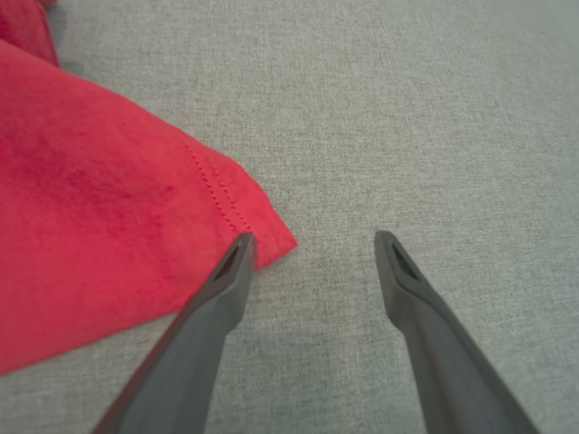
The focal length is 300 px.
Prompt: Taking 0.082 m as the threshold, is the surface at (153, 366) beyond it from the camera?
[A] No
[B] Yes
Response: A

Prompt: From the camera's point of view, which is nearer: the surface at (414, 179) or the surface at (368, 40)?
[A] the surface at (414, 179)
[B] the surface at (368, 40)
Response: A

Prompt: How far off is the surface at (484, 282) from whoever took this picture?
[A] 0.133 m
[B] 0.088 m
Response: A

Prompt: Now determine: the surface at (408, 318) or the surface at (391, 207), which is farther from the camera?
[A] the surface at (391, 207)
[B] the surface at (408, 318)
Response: A

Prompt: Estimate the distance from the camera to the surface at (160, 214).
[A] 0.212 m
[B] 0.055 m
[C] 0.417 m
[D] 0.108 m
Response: D

